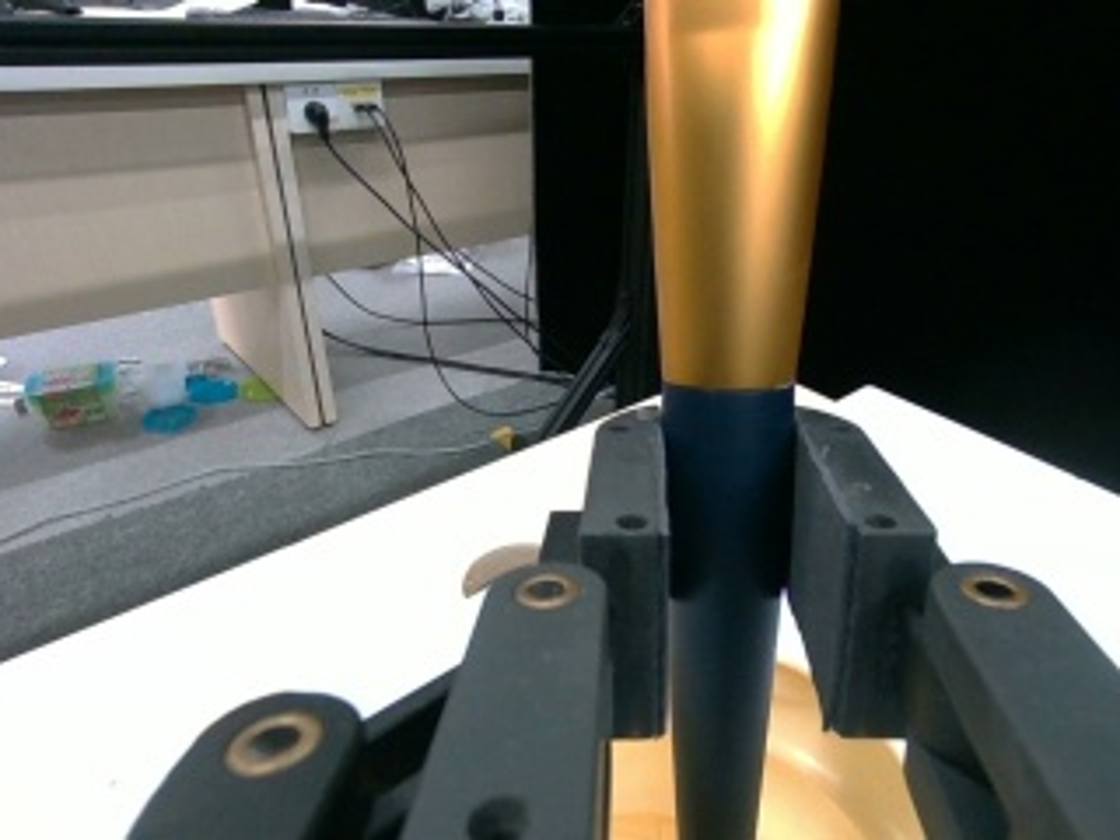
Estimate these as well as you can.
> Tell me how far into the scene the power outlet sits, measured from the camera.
about 1.425 m
